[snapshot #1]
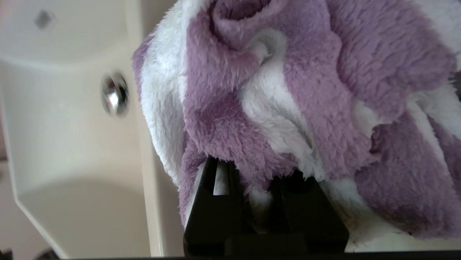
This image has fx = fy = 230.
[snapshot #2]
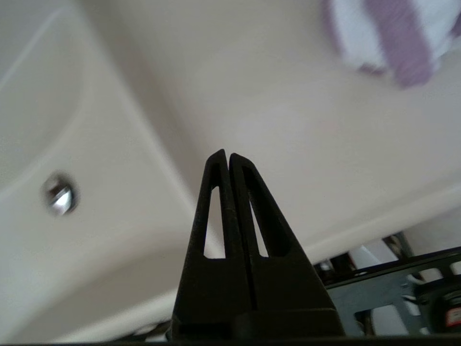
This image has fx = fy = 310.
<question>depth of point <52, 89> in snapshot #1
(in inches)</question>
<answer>The z-distance from the camera to point <52, 89> in snapshot #1 is 19.5 in.</answer>
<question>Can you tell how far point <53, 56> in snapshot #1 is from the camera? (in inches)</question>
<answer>Looking through the camera, point <53, 56> in snapshot #1 is about 16.6 in away.</answer>
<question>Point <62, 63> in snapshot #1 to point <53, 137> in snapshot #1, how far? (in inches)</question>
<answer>The actual distance between point <62, 63> in snapshot #1 and point <53, 137> in snapshot #1 is close to 7.2 in.</answer>
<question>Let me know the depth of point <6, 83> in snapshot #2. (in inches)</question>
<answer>Point <6, 83> in snapshot #2 has a depth from the camera of 14.1 in.</answer>
